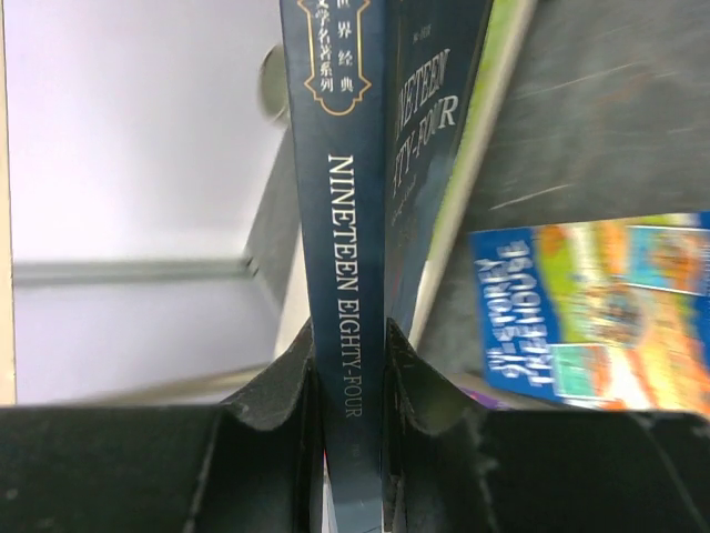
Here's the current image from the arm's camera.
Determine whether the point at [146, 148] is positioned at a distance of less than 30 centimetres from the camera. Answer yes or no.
No.
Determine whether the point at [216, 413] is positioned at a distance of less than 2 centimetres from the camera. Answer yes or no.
No.
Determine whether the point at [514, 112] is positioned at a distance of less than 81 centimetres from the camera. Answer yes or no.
Yes.
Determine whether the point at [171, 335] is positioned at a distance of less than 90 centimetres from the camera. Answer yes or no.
Yes.
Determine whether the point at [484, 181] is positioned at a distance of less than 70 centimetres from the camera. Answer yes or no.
Yes.
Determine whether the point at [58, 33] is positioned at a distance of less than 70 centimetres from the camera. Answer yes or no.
Yes.
